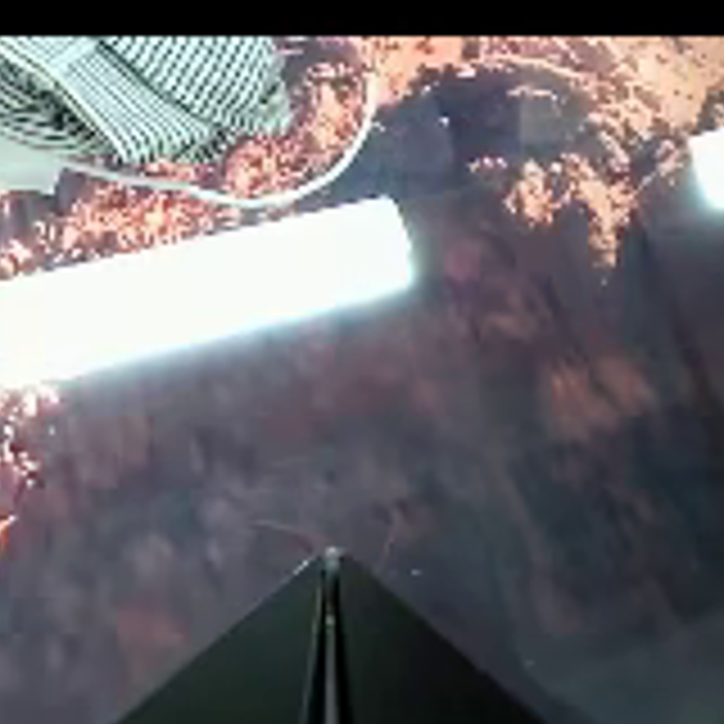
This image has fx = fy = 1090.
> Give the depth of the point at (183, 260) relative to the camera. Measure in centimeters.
49.7 cm.
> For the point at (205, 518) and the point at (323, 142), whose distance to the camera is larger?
The point at (323, 142).
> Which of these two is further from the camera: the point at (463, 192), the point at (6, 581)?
The point at (463, 192).
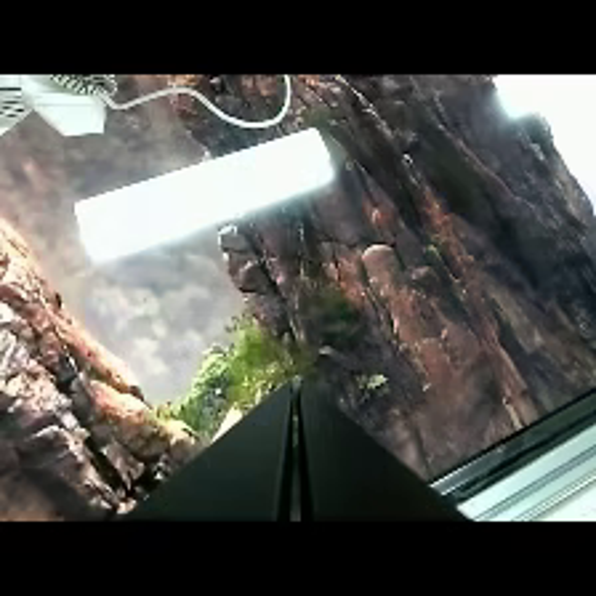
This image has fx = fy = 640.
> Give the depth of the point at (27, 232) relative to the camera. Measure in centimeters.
45.2 cm.
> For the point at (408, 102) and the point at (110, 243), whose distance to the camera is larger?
The point at (408, 102).
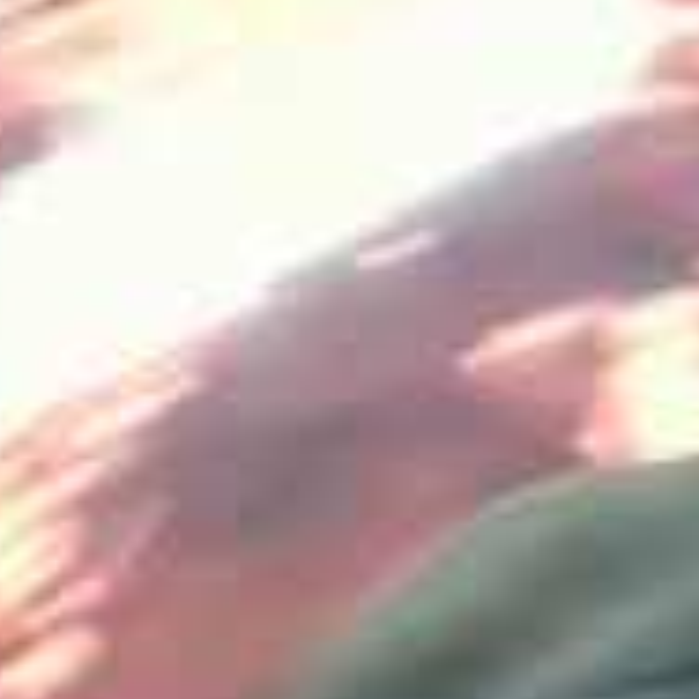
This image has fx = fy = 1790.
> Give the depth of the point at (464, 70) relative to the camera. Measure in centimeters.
42.1 cm.
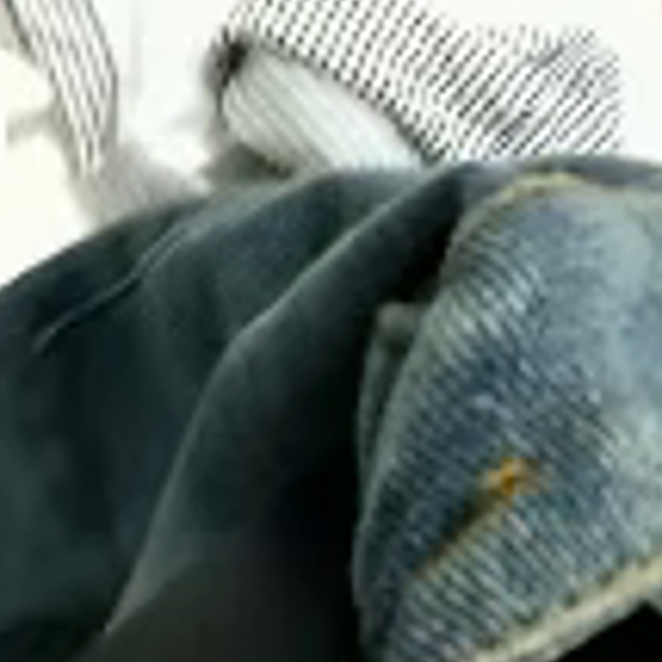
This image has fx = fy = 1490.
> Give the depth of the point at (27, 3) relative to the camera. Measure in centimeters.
50.9 cm.
